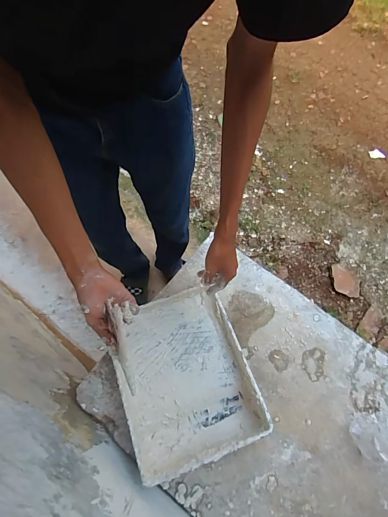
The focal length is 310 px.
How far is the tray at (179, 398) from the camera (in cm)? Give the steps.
Opposite edges: (110, 300), (157, 485)
True size: about 43.1 cm
Size in pixels = sqrt((157 - 110)^2 + (485 - 300)^2) = 191 px
Distance = focal length * true size / size in pixels = 310 * 43.1 / 191 = 70.0 cm
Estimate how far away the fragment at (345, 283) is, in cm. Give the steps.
Opposite edges: (345, 265), (345, 295)
True size: about 14.4 cm
Size in pixels = 295 - 265 = 30 px
Distance = focal length * true size / size in pixels = 310 * 14.4 / 30 = 148.8 cm
